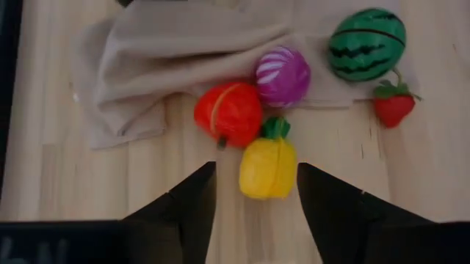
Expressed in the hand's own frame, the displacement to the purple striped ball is 2.7cm right, 3.5cm up and 10.2cm forward.
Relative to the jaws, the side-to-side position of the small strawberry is 12.7cm right.
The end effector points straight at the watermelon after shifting 9.1cm right and 5.9cm up.
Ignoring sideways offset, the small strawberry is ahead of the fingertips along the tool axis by 10.7cm.
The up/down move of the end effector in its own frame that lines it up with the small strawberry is 0.8cm up.
